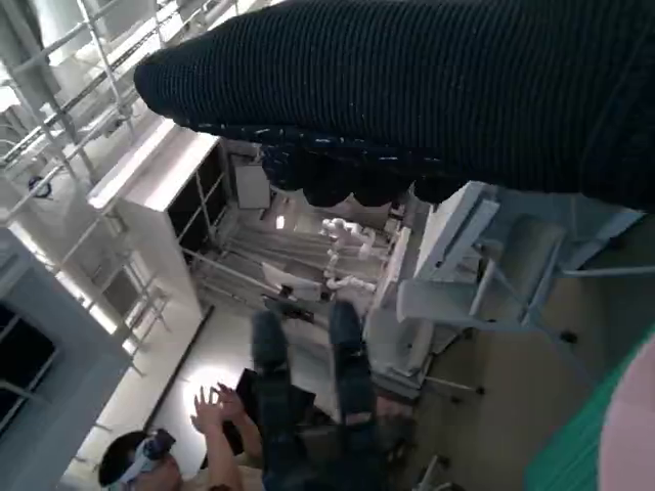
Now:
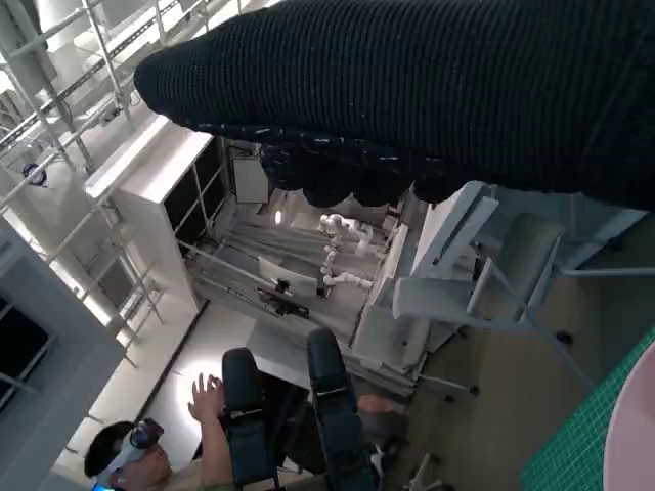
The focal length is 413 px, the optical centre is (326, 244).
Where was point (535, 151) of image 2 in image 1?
on the gripper
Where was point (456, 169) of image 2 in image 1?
on the gripper
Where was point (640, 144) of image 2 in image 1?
on the gripper
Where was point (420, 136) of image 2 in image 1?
on the gripper
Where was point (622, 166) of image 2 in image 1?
on the gripper
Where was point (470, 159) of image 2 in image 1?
on the gripper
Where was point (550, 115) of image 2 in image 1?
on the gripper
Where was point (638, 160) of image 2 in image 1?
on the gripper
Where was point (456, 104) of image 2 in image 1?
on the gripper
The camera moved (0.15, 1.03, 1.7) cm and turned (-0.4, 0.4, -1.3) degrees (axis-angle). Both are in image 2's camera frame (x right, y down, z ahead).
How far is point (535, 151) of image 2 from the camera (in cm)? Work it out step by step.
Same point in image 1: it moves with the camera, so can't triangulate
Depth ≈ 6.8 cm
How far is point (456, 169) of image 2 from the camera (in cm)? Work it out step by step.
Same point in image 1: it moves with the camera, so can't triangulate
Depth ≈ 7.7 cm
